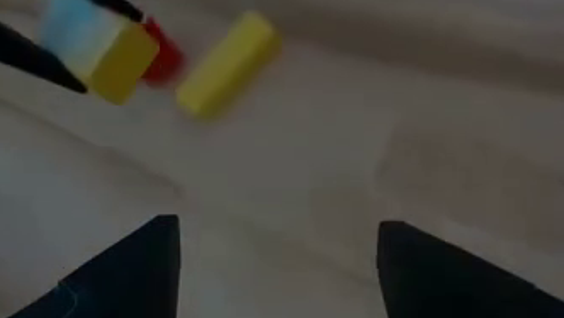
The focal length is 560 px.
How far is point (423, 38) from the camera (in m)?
0.31
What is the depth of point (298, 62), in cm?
34.2
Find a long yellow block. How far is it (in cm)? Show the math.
Position in the image: (248, 48)
Endpoints: (188, 111), (270, 24)
Size in the image = sqrt((270 - 188)**2 + (111 - 24)**2) = 120 px
Real size ~ 7.4 cm
Distance = focal length * real size / size in the image = 560 * 7.4 / 120 = 34.5 cm
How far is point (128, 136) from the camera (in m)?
0.38
